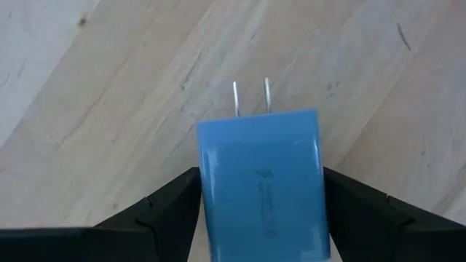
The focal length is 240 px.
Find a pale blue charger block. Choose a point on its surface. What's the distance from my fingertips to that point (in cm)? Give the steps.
Where the fingertips would meet: pixel (256, 174), depth ≈ 11.0 cm
Pale blue charger block: pixel (261, 183), depth ≈ 8.4 cm
Forward = object depth - fingertip depth = 8.4 - 11.0 = -2.6 cm
Right of the fingertips ≈ -0.1 cm
Down from the fingertips ≈ -0.1 cm
Total distance = √(forward² + right² + down²) = √((-2.6)² + (-0.1)² + (-0.1)²) = 2.6 cm
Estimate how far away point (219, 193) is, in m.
0.09
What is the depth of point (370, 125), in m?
0.11
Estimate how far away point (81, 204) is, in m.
0.11
